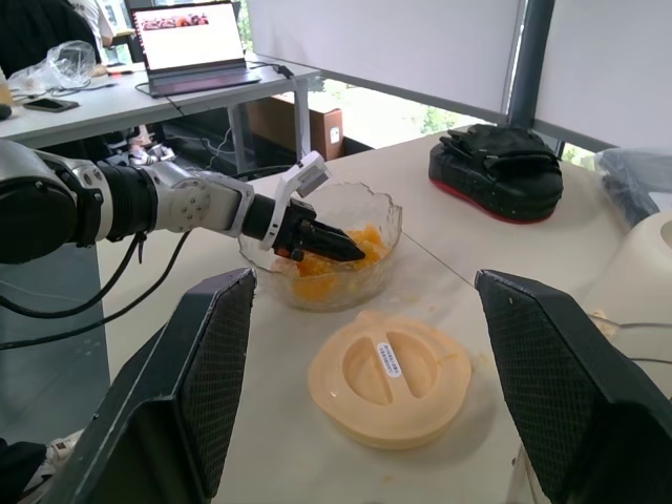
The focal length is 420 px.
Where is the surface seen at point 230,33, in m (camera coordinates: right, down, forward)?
(-0.329, -0.718, 1.336)

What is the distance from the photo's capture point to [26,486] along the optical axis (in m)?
0.86

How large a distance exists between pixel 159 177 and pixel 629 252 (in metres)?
0.36

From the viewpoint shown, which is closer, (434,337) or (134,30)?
(434,337)

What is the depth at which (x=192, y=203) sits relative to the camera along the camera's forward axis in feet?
1.21

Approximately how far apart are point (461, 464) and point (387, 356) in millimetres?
99

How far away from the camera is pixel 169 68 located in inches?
50.69

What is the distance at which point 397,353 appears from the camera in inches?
14.67

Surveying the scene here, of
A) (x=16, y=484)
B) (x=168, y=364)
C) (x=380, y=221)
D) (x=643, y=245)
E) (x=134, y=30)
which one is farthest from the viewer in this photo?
(x=134, y=30)

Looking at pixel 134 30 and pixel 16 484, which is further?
pixel 134 30

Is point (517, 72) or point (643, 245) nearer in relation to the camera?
point (643, 245)

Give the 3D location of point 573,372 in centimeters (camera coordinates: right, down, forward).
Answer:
(3.8, 1.9, 6.4)

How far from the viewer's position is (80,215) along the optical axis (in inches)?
11.43

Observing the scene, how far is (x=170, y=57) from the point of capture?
1.27m

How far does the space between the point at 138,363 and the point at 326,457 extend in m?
0.28

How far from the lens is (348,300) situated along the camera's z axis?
1.454 ft

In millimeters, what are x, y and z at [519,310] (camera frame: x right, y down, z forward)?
(37, 11, 81)

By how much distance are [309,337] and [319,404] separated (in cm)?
9.1

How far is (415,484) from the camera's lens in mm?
292

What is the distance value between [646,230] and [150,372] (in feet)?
1.13

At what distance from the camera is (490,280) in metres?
0.10

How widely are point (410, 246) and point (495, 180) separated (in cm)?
15.2

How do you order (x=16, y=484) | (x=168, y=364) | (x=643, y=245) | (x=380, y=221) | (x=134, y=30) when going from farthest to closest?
(x=134, y=30) → (x=16, y=484) → (x=380, y=221) → (x=643, y=245) → (x=168, y=364)
